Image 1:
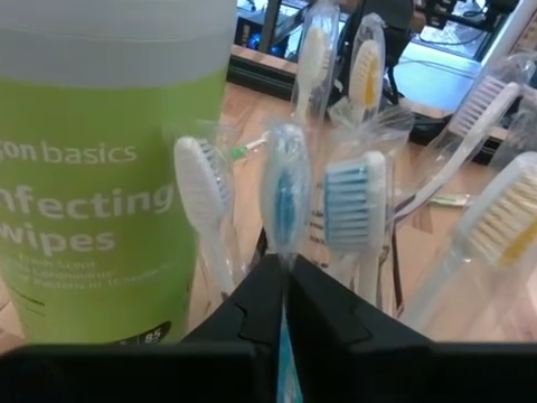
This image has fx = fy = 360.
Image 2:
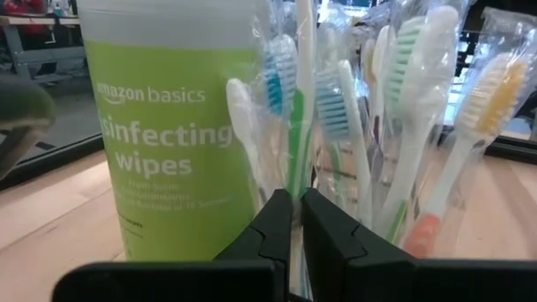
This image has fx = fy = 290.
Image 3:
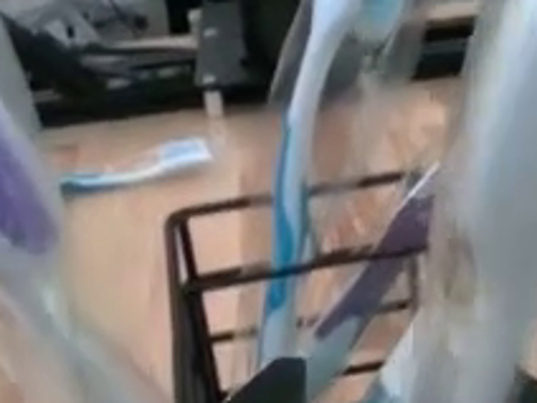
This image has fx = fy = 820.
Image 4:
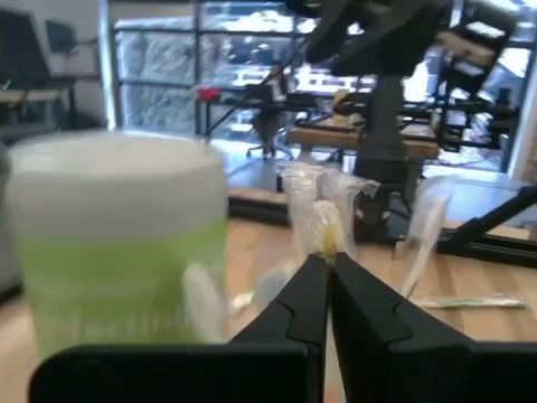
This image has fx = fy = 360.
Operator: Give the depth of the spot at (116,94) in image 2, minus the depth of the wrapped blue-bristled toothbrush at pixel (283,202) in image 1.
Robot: 4.2 centimetres
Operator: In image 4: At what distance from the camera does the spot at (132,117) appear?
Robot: 508.2 centimetres
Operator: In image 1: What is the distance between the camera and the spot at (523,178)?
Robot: 9.5 centimetres
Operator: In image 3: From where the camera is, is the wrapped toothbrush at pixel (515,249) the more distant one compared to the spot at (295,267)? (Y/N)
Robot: N
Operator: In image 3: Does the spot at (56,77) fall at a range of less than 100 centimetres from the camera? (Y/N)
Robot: Y
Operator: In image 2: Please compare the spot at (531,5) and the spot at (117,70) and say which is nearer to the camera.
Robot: The spot at (117,70)
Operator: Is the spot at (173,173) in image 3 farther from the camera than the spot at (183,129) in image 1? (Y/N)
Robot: Y
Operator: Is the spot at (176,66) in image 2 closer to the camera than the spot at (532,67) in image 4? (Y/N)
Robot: Y
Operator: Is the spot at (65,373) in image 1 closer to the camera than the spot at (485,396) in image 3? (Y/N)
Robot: Y
